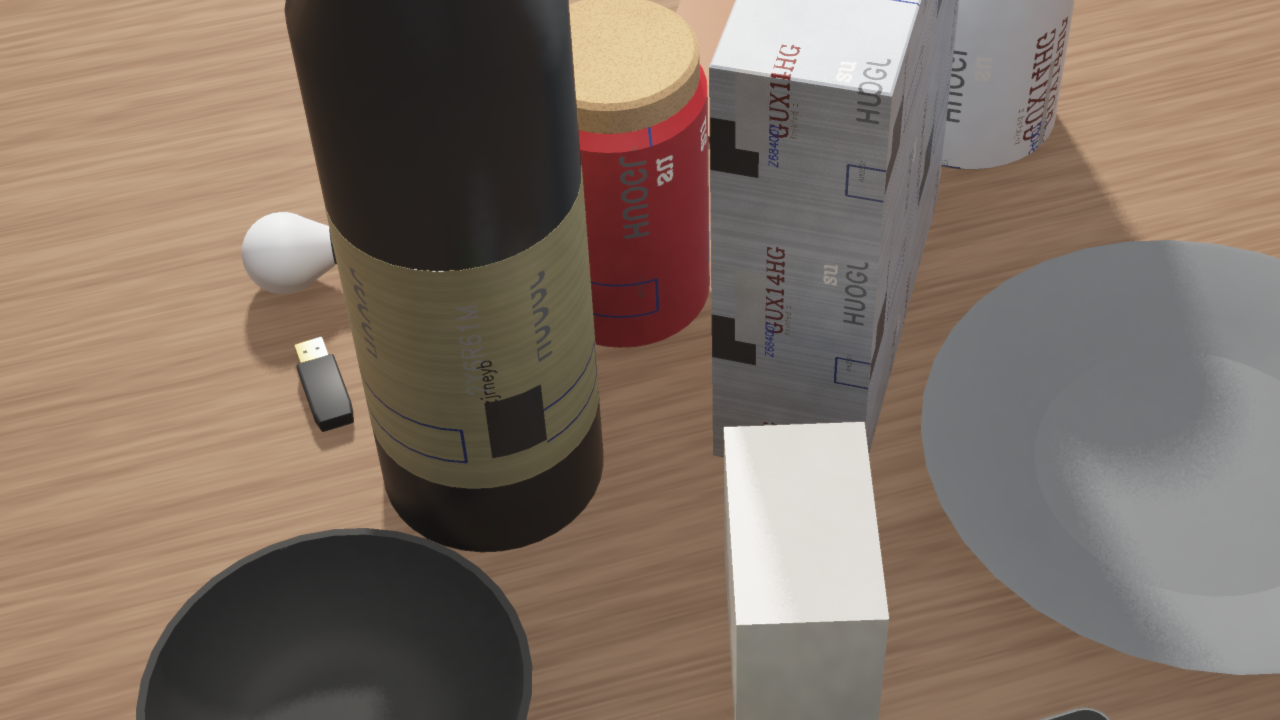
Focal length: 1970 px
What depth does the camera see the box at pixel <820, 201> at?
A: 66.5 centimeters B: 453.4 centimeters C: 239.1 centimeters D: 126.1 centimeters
A
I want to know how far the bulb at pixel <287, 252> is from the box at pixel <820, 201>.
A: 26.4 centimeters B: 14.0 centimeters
A
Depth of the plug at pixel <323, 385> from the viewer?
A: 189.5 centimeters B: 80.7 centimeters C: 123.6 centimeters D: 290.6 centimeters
B
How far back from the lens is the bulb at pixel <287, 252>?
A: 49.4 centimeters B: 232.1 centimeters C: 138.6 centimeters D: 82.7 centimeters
D
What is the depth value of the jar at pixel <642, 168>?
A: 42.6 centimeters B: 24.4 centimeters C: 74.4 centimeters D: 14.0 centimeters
C
